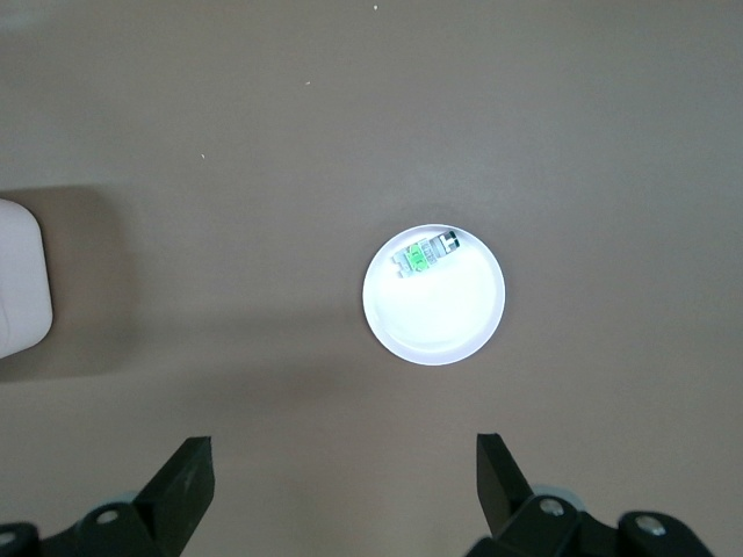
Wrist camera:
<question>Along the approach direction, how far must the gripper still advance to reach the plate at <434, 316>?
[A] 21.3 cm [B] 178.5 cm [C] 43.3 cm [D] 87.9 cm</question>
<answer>C</answer>
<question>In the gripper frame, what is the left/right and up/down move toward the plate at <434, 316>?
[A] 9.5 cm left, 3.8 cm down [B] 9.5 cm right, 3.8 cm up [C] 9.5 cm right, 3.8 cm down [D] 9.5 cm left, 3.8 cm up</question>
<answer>C</answer>
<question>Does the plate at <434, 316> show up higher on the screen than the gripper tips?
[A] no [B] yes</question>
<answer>B</answer>
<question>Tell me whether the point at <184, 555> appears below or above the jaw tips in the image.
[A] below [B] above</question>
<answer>A</answer>
